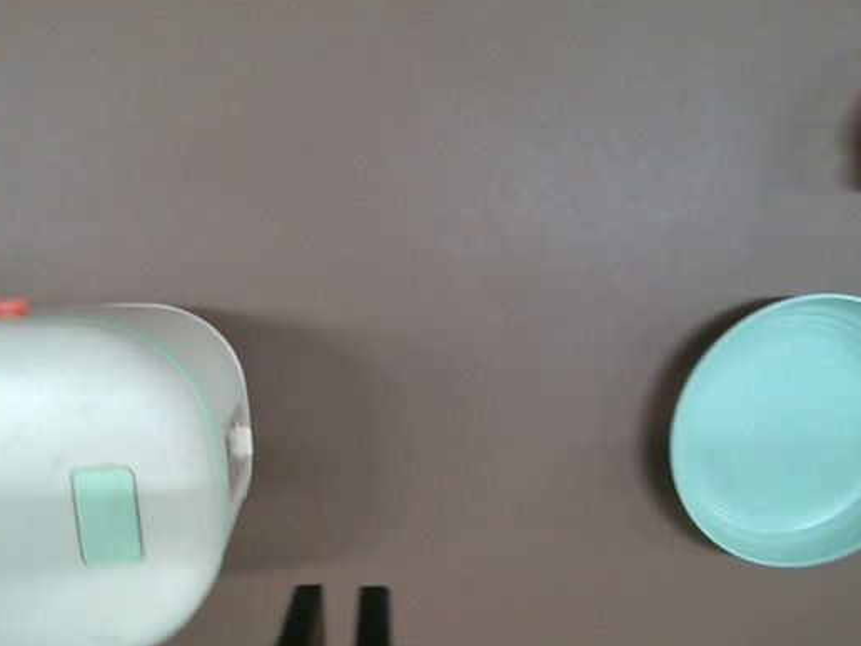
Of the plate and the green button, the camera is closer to the green button.
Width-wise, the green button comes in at 2.5 cm.
